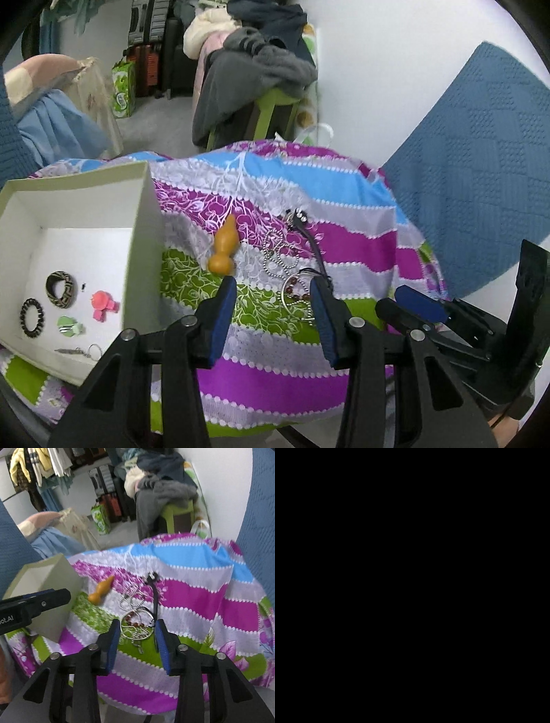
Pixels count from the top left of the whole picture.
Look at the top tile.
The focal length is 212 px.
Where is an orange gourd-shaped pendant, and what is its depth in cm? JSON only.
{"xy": [225, 249], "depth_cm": 22.5}
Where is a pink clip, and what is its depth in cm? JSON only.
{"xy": [103, 304], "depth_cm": 16.2}
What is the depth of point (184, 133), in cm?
98.5
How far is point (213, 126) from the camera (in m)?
0.73
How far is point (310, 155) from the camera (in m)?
0.37
